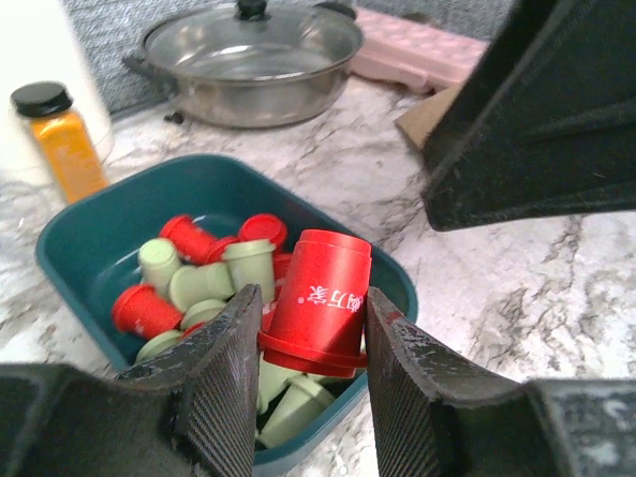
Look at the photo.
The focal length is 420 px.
**Question:** Estimate, in the real 3D scene, the distance from the surface at (481,131) to the surface at (365,16). In m, please. Digits only.
**Answer:** 0.612

**Question:** Guess how far the surface at (249,416) is from the lens. In m, please. Digits only.
**Answer:** 0.109

**Question:** When you look at this picture and think about how far things are from the camera, which would you say is nearer, the surface at (185,249) or the surface at (444,234)?
**Answer:** surface at (185,249)

